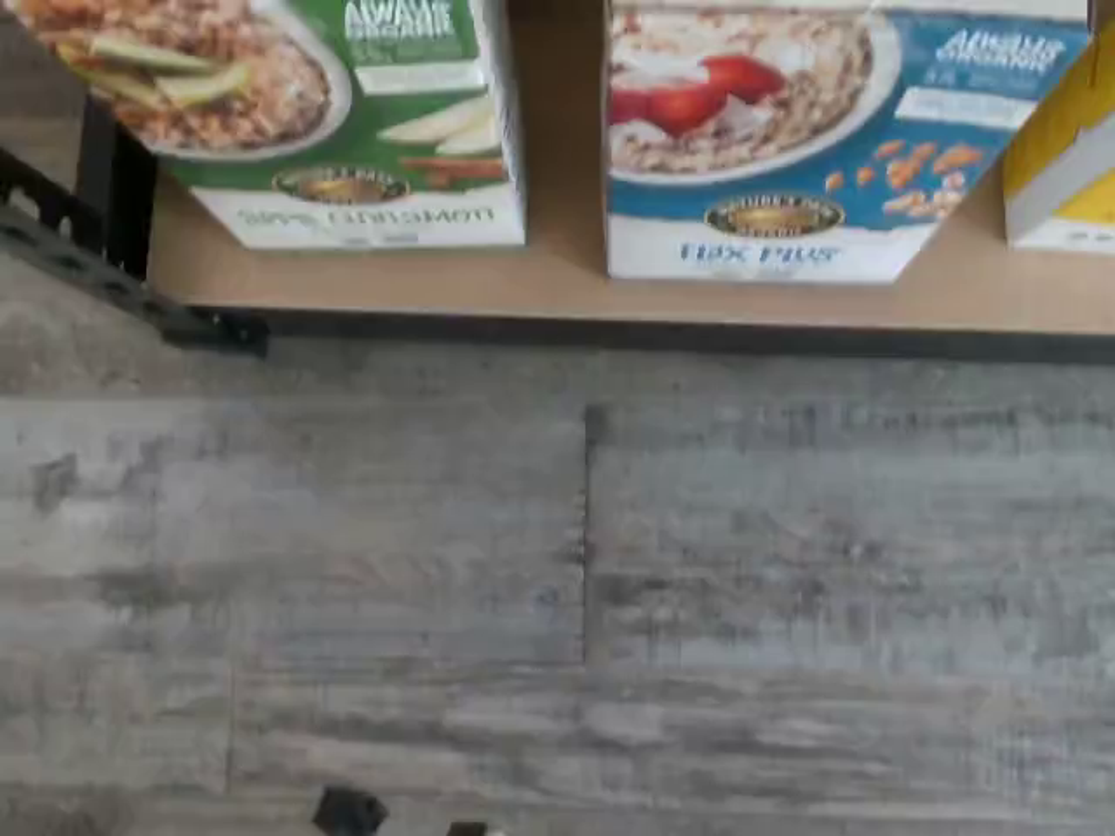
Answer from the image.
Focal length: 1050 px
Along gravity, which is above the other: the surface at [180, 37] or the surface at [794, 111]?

The surface at [180, 37]

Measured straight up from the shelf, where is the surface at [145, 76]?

16.5 centimeters

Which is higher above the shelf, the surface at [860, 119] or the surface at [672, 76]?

The surface at [672, 76]

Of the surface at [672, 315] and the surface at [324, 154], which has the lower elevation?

The surface at [672, 315]

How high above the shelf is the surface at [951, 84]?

17.4 centimeters

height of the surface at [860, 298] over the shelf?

0.0 centimeters

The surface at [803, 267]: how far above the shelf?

3.3 centimeters

